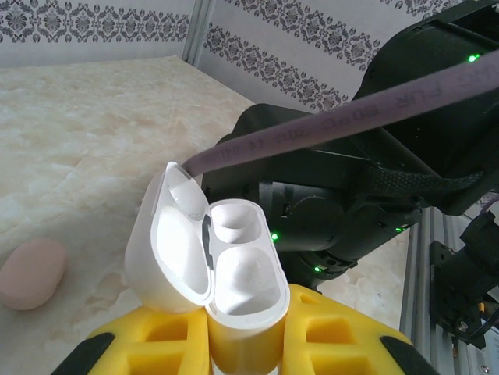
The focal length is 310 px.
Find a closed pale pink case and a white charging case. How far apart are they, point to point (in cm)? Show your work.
Closed pale pink case: at (31, 272), depth ≈ 24.7 cm
White charging case: at (235, 258), depth ≈ 8.6 cm
Gap in the image plane ≈ 17.7 cm
Depth gap = 24.7 - 8.6 = 16.1 cm
Straight-line distance = sqrt(gap in the image plane^2 + depth gap^2) = sqrt(17.7^2 + 16.1^2) = 23.9 cm
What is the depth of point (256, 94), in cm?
85.2
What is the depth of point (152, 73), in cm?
69.3
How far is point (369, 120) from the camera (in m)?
0.08
